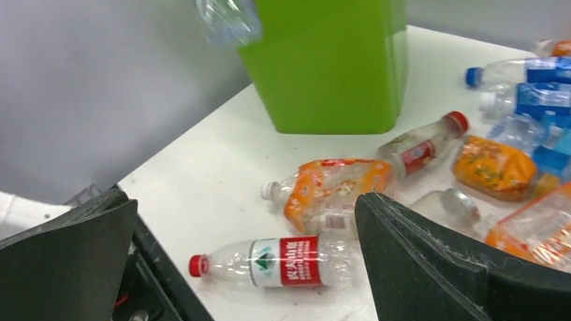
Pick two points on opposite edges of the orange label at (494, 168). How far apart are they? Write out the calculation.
Real size ≈ 6.6 cm
Opposite edges: (485, 192), (504, 145)
Apparent size = √((504 - 485)² + (192 - 145)²) = 51 px
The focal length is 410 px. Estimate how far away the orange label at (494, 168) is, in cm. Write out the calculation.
Depth = focal length · real size / apparent size = 410 · 6.6 / 51 = 53.1 cm
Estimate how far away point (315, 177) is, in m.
0.611
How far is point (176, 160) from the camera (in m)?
0.839
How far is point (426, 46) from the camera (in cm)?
82.2
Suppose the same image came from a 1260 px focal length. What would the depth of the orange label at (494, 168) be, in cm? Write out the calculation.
Depth = focal length · real size / apparent size = 1260 · 6.6 / 51 = 163.1 cm
